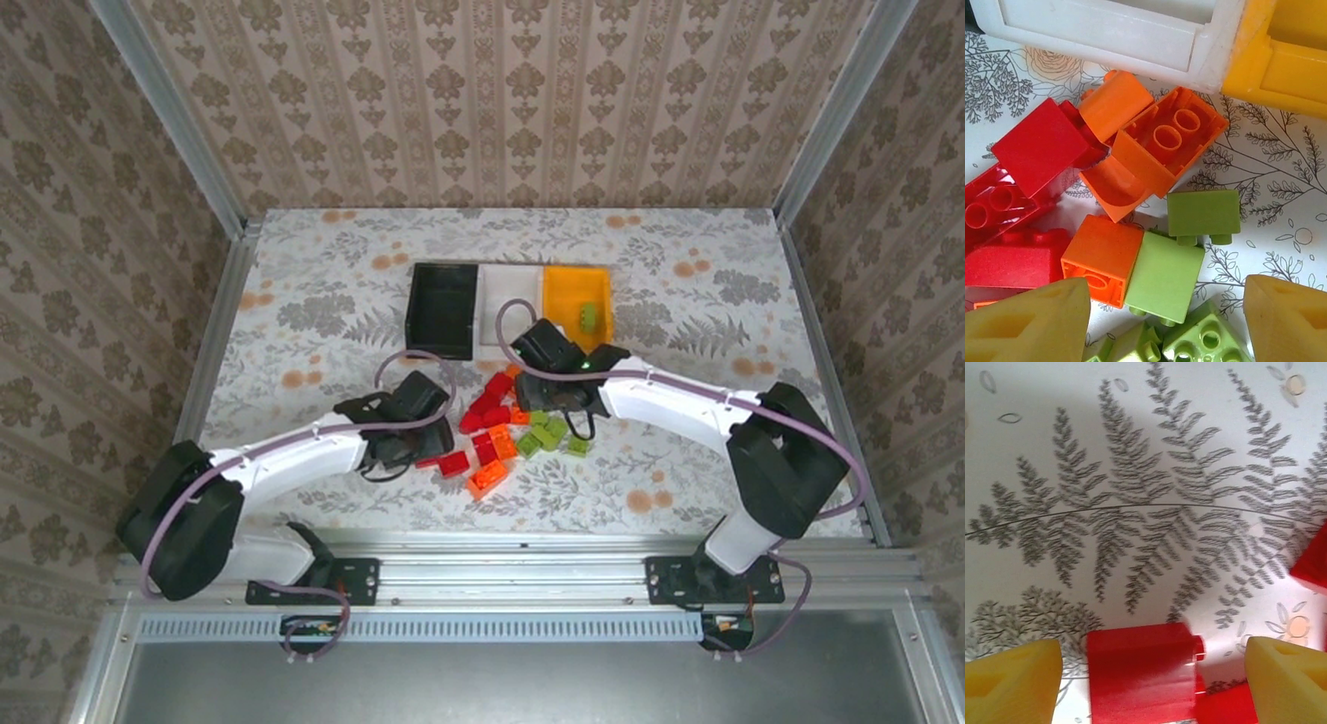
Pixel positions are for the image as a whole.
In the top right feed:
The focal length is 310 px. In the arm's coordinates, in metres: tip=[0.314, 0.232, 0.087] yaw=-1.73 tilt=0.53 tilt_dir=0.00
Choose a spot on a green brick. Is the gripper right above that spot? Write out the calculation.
Green brick: pixel (1165, 276)
Where the gripper would land: (1176, 256)
Gap right in the picture ~ -0.006 m
Gap up in the picture ~ -0.009 m
Picture right, in the arm's axes = (cos(yaw), sin(yaw)) = (cos(-1.73), sin(-1.73)) = (-0.159, -0.987)
Picture up, in the arm's axes = (-sin(yaw), cos(yaw)) = (0.987, -0.159)
Move = gap right * picture right + gap up * picture up = -0.006 * (-0.159, -0.987) + (-0.009) * (0.987, -0.159) = (-0.008, 0.007) m
Target = tip + move = (0.314, 0.232) + (-0.008, 0.007) = (0.306, 0.239) m
Distance to move = sqrt((-0.008)**2 + 0.007**2) = 0.011 m
Lined up (within 0.02 m)? 0.011 < 0.02, so yes
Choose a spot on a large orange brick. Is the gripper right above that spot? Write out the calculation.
Large orange brick: pixel (1165, 139)
Where the gripper would land: (1176, 256)
Gap right in the picture ~ -0.003 m
Gap up in the picture ~ 0.055 m
Picture right, in the arm's axes = (cos(yaw), sin(yaw)) = (cos(-1.73), sin(-1.73)) = (-0.159, -0.987)
Picture up, in the arm's axes = (-sin(yaw), cos(yaw)) = (0.987, -0.159)
Move = gap right * picture right + gap up * picture up = -0.003 * (-0.159, -0.987) + 0.055 * (0.987, -0.159) = (0.055, -0.006) m
Target = tip + move = (0.314, 0.232) + (0.055, -0.006) = (0.369, 0.226) m
Distance to move = sqrt(0.055**2 + (-0.006)**2) = 0.055 m
Lined up (within 0.02 m)? 0.055 >= 0.02, so no
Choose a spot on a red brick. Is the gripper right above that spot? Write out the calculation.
Red brick: pixel (989, 208)
Where the gripper would land: (1176, 256)
Gap right in the picture ~ -0.093 m
Gap up in the picture ~ 0.026 m
Picture right, in the arm's axes = (cos(yaw), sin(yaw)) = (cos(-1.73), sin(-1.73)) = (-0.159, -0.987)
Picture up, in the arm's axes = (-sin(yaw), cos(yaw)) = (0.987, -0.159)
Move = gap right * picture right + gap up * picture up = -0.093 * (-0.159, -0.987) + 0.026 * (0.987, -0.159) = (0.040, 0.088) m
Target = tip + move = (0.314, 0.232) + (0.040, 0.088) = (0.354, 0.320) m
Distance to move = sqrt(0.040**2 + 0.088**2) = 0.097 m
Lined up (within 0.02 m)? 0.097 >= 0.02, so no
